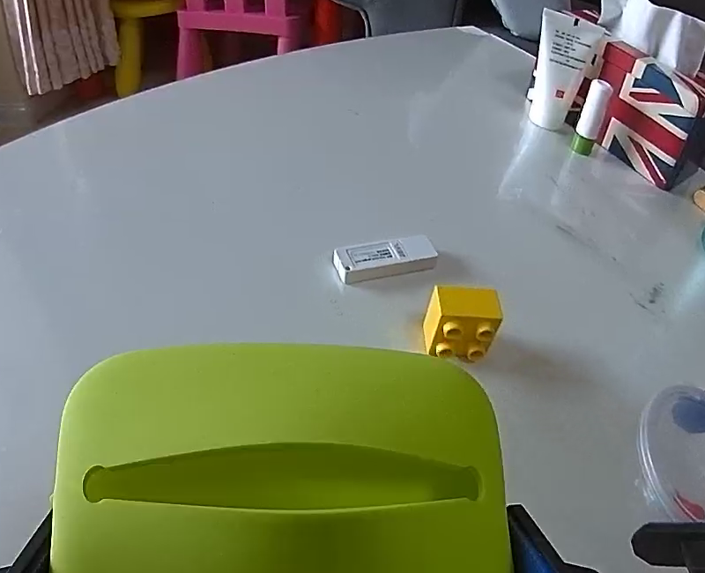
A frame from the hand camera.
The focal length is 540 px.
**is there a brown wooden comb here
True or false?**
False

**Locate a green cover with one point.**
(279, 524)

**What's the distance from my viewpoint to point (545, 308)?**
30.1 cm

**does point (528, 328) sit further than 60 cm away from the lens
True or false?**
False

